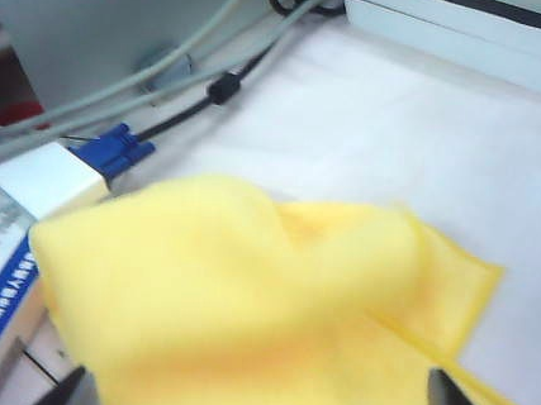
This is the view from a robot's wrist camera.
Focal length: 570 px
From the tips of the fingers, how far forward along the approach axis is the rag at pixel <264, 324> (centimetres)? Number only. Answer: 10.6
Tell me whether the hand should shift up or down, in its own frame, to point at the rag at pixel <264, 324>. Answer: down
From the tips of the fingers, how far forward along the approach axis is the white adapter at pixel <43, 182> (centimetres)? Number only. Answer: 19.4
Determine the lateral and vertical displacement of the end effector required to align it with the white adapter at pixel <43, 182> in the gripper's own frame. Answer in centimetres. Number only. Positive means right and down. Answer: (-13.6, 8.6)
